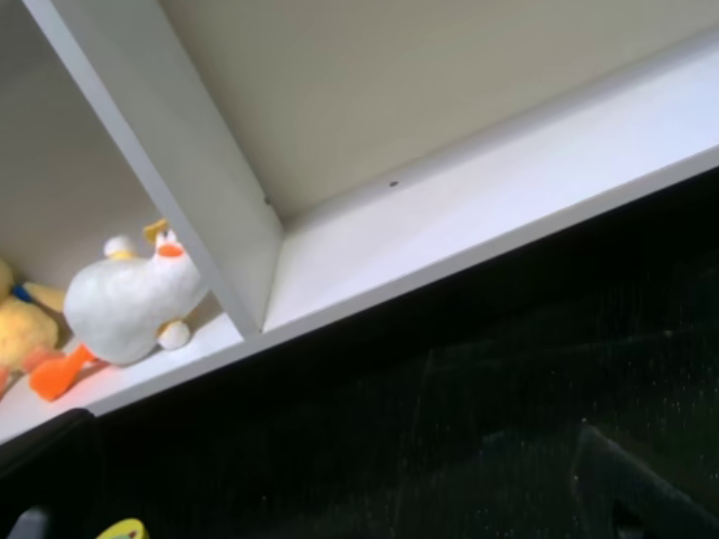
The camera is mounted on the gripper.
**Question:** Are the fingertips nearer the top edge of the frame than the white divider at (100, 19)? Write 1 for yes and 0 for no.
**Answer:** 0.

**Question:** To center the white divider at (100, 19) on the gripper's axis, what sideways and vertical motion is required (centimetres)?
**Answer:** 15.0 centimetres to the left / 6.1 centimetres up.

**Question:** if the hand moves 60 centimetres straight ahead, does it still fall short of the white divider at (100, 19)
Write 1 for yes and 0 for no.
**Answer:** 0

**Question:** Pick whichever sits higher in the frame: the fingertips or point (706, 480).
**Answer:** The fingertips.

